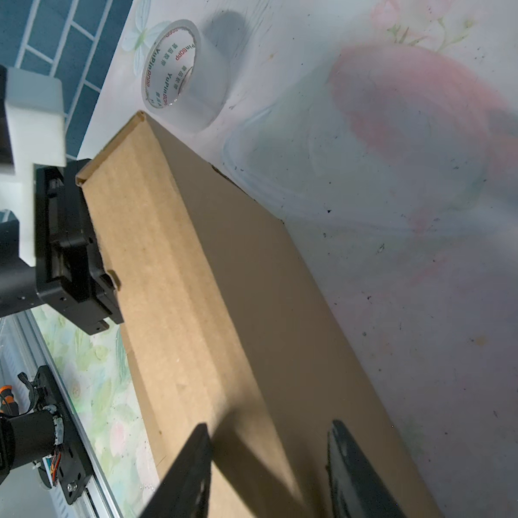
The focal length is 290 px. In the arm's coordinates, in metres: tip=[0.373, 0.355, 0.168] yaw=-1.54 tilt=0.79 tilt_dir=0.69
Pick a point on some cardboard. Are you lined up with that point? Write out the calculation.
Cardboard: at (242, 360)
Going straight down, the gripper lands at: (262, 438)
Gap right in the image ≈ -0.005 m
Gap up in the image ≈ 0.022 m
Image right, in the arm's axes = (cos(yaw), sin(yaw)) = (cos(-1.54), sin(-1.54)) = (0.031, -1.000)
Image up, in the arm's axes = (-sin(yaw), cos(yaw)) = (1.000, 0.031)
Move = gap right × image right + gap up × image up = -0.005 × (0.031, -1.000) + 0.022 × (1.000, 0.031) = (0.022, 0.006) m
New position = tip + move = (0.373, 0.355) + (0.022, 0.006) = (0.395, 0.361) m
Length of the move = √(0.022² + 0.006²) = 0.023 m
Lined up (within 0.02 m)? 0.023 ≥ 0.02, so no
